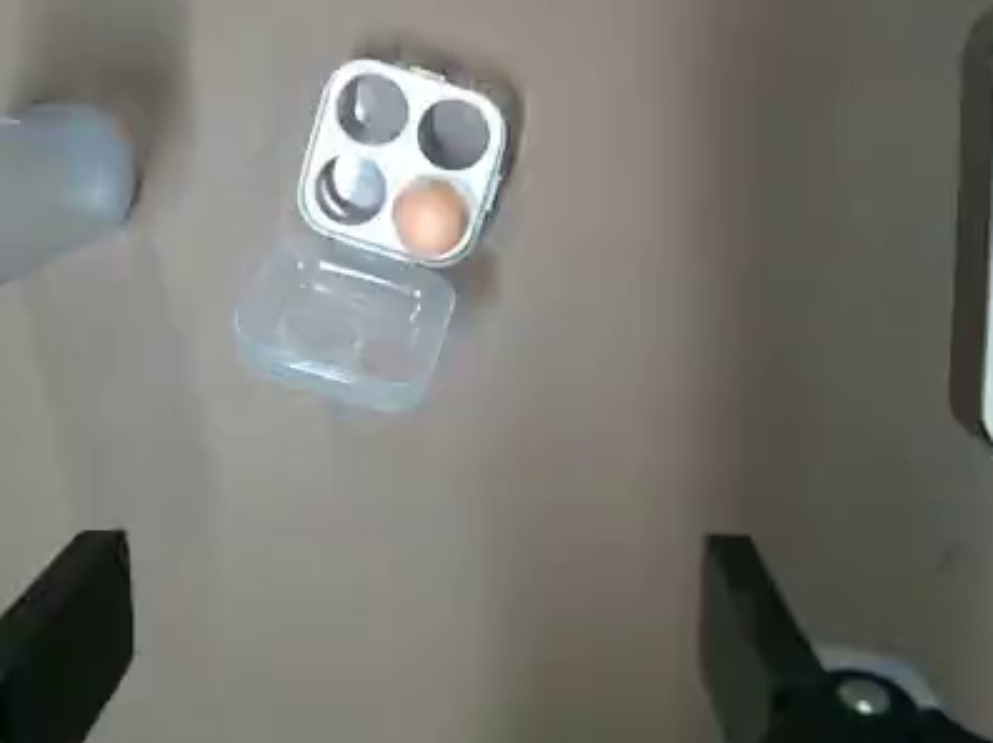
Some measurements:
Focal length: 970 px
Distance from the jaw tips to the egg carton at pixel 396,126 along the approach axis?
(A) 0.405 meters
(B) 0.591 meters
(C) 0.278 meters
A
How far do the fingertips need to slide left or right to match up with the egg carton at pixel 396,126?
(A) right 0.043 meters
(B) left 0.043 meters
B
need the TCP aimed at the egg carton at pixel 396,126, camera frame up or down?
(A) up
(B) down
A
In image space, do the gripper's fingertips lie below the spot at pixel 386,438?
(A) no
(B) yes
B
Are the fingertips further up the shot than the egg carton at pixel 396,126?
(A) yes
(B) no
B
